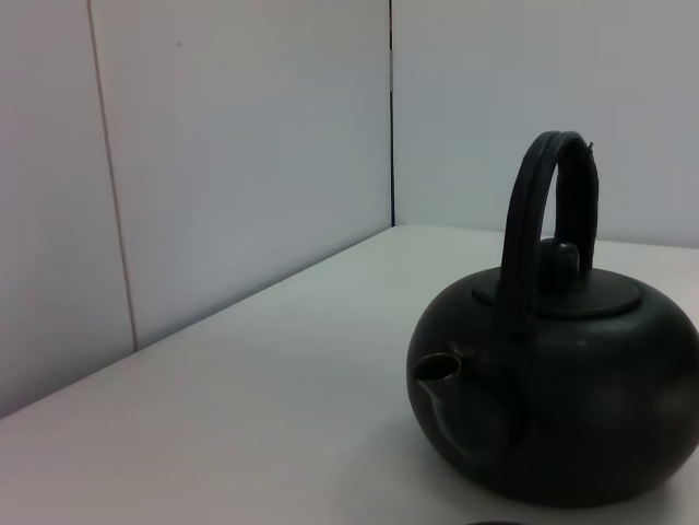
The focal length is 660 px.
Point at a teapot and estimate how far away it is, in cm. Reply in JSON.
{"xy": [568, 406], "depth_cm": 26.3}
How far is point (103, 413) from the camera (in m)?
0.402
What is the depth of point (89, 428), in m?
0.386
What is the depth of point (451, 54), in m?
0.736
